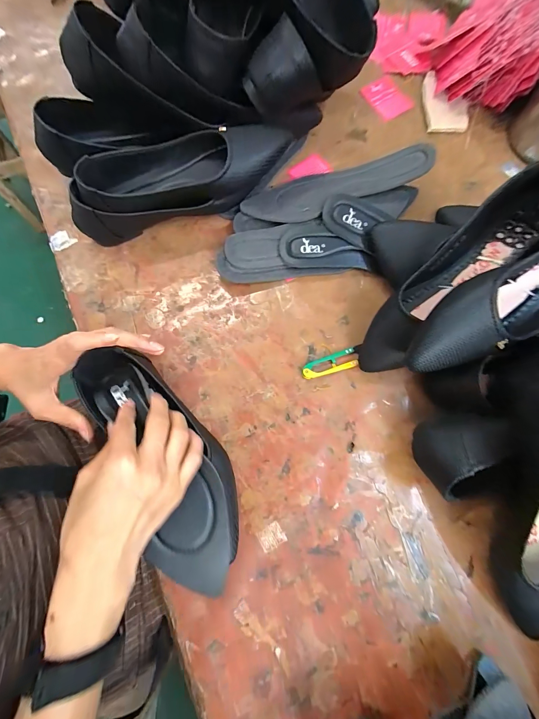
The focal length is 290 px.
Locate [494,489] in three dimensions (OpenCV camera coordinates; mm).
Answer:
(226, 131, 288)

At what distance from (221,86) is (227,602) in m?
0.553

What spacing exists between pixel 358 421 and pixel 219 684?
287 millimetres

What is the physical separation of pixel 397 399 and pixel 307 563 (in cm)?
20.4

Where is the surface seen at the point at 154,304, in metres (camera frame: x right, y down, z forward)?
(-0.148, -0.071, 0.369)

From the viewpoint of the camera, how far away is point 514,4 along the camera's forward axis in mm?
376

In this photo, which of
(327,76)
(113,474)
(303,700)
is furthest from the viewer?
(327,76)

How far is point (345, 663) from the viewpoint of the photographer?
279mm

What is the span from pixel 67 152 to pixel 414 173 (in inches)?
16.81

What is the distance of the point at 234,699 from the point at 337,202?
0.544 m

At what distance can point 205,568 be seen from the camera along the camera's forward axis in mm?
262

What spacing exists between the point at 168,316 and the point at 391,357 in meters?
0.271

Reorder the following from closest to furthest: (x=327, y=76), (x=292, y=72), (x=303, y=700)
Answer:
(x=303, y=700)
(x=292, y=72)
(x=327, y=76)

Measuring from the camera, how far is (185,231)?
1.314 ft

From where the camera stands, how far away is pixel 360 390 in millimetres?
342

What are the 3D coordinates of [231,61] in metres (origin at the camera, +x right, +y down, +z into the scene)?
(-0.041, -0.316, 0.304)

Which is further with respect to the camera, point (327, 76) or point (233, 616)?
point (327, 76)

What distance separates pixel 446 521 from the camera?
30.9 cm

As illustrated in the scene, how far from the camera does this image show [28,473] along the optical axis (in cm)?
31.2

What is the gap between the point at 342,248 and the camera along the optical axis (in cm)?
36.5

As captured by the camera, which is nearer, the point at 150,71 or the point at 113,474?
the point at 113,474

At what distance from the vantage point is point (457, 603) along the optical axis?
296 millimetres
